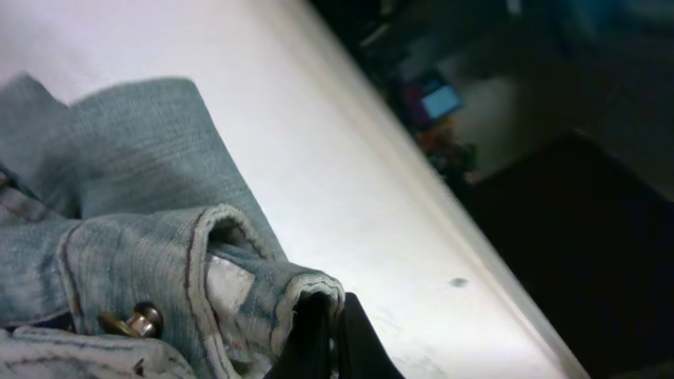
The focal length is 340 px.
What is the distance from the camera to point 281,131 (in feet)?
1.311

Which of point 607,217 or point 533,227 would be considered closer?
point 607,217

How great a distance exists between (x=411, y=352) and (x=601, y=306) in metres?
0.597

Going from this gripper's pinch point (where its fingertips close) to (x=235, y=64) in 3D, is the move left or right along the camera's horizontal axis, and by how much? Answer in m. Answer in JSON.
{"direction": "left", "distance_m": 0.108}

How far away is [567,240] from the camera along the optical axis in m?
1.028

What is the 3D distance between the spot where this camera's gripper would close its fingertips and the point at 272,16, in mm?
328

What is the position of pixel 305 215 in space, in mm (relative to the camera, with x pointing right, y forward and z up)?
(-43, 463, -33)

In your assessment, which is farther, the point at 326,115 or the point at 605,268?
the point at 605,268

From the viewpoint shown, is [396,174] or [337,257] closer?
[396,174]

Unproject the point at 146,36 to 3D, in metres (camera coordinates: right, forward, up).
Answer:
(-0.199, 0.352, 0.160)

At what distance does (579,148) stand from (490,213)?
0.369 m

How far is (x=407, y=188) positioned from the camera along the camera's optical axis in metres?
0.433

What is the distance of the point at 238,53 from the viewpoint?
0.356 m

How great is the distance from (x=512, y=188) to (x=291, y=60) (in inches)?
45.08

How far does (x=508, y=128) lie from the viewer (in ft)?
4.742

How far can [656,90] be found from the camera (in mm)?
1116

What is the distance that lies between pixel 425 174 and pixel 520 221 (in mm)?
902

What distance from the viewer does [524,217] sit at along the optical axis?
116.6 centimetres

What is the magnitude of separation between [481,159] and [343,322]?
1500 millimetres

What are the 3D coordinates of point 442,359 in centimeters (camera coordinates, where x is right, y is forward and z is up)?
(19.2, 62.4, -31.0)

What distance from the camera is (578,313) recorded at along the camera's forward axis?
88.9cm

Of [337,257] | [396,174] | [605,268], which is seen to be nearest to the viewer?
[396,174]

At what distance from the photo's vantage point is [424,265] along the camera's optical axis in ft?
1.636

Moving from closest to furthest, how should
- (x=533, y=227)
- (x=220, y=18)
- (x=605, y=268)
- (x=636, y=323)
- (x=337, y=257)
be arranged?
(x=220, y=18)
(x=337, y=257)
(x=636, y=323)
(x=605, y=268)
(x=533, y=227)

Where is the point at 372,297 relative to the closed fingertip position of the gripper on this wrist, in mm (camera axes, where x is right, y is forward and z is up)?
(55, 447, -136)

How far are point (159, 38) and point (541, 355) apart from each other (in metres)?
0.749

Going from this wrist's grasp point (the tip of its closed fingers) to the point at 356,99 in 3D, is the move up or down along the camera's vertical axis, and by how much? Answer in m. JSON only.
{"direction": "up", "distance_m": 0.137}
